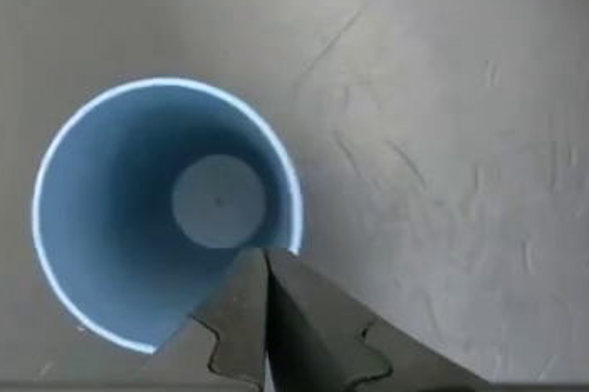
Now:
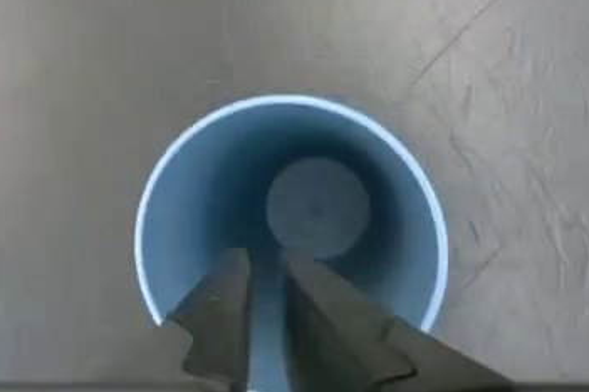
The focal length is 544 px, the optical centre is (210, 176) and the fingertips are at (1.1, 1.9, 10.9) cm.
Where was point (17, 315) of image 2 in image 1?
out of view
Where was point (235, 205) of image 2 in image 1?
[140, 197]
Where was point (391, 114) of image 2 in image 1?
[279, 111]
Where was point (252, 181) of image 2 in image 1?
[154, 174]
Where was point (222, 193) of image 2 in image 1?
[121, 180]
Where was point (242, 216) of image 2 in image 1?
[147, 210]
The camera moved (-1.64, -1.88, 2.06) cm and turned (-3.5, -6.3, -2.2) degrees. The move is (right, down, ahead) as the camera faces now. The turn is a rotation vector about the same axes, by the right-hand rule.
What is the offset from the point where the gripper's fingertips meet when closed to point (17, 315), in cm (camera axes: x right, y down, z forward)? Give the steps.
Match in image 1: out of view, so can't triangulate
Depth ≈ 31.4 cm
Right of the camera = (x - centre x) · depth / focal length = (17 - 210) · 31.4 / 544 = -11.1 cm
Down from the camera = (y - centre y) · depth / focal length = (315 - 176) · 31.4 / 544 = 8.0 cm
Offset = (right, down, depth) - fingertips = (-11.1, 8.0, 31.4) - (1.1, 1.9, 10.9) = (-12.2, 6.1, 20.5) cm
Would the fingertips close on that exact spot? no
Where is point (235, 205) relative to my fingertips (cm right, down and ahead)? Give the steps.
Match in image 1: (140, 197)
Lens distortion: small
Corrected for the turn = (140, 197) rotated by (3.5, 6.3, 2.2) degrees = (200, 162)
Parallax in y = 162 - 205 = -43 px
Pixels from centre = 162 - 176 = -14 px
Depth = (focal length · move down - pixels from centre · move ahead) / parallax = (544 · (-1.88) - (-14) · 2.06) / (-43) = (-1022.72 - (-28.84)) / (-43) = -993.88 / (-43) = 23.1 cm
Right of the camera = (x - centre x) · depth / focal length = (235 - 210) · 23.1 / 544 = 1.1 cm
Down from the camera = (y - centre y) · depth / focal length = (205 - 176) · 23.1 / 544 = 1.2 cm
Offset = (right, down, depth) - fingertips = (1.1, 1.2, 23.1) - (1.1, 1.9, 10.9) = (0.0, -0.7, 12.2) cm
Would the fingertips close on that exact spot? no
